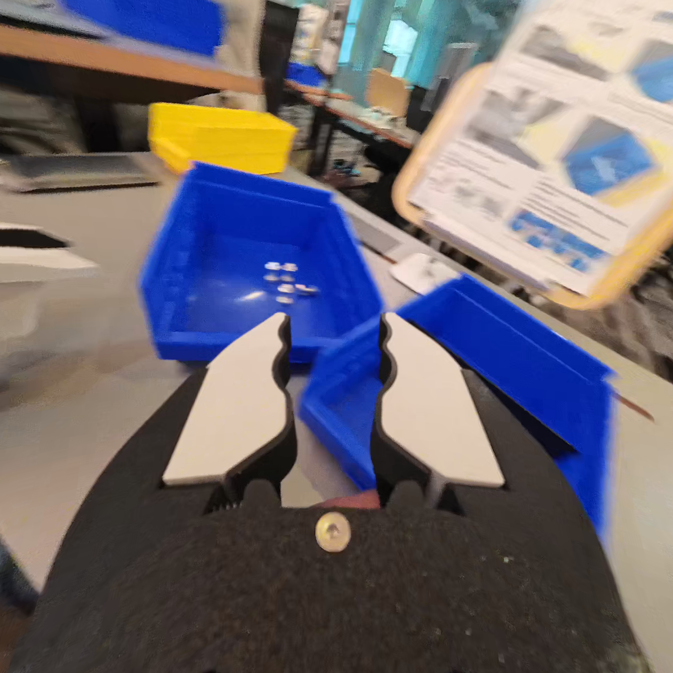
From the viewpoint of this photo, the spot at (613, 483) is 34 cm away.
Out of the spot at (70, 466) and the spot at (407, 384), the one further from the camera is the spot at (70, 466).
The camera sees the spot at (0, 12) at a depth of 39 cm.
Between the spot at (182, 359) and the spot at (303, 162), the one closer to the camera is the spot at (182, 359).
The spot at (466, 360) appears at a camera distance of 43 cm.
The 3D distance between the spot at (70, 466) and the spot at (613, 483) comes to 56 cm.
